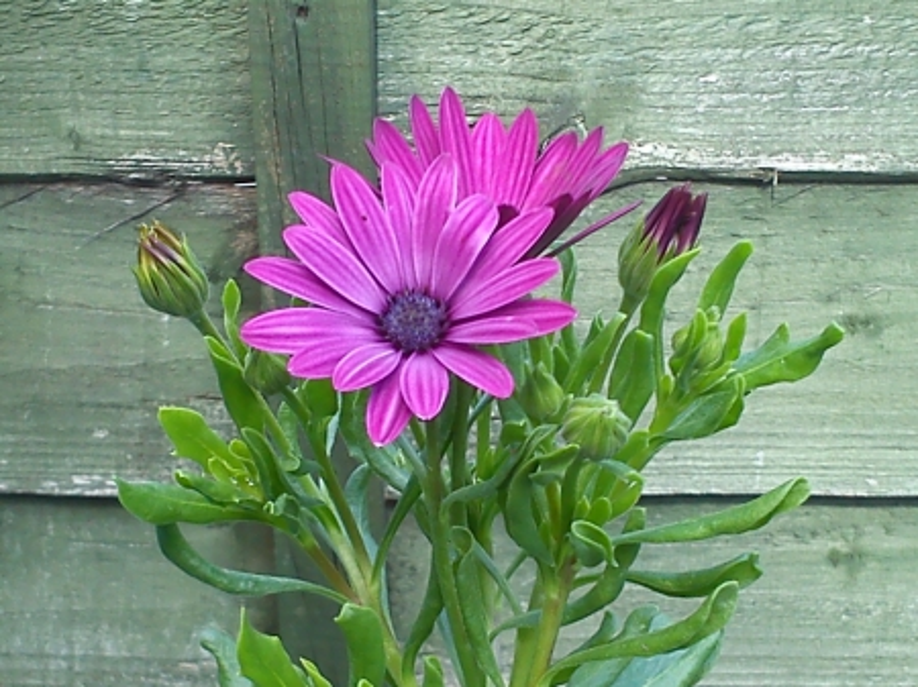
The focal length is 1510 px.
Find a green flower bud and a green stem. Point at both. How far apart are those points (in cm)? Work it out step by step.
Green flower bud: pixel (170, 274), depth ~ 32.0 cm
Green stem: pixel (333, 488), depth ~ 33.1 cm
Gap in the image plane ~ 5.7 cm
Depth gap = 33.1 - 32.0 = 1.1 cm
Total distance = sqrt(gap in the image plane**2 + depth gap**2) = sqrt(5.7**2 + 1.1**2) = 5.8 cm
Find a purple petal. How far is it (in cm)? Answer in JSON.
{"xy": [304, 331], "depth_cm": 28.1}
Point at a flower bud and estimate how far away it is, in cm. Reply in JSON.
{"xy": [659, 239], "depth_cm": 32.0}
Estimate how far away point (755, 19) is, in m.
0.44
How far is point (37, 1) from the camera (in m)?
0.44
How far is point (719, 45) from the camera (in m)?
0.44
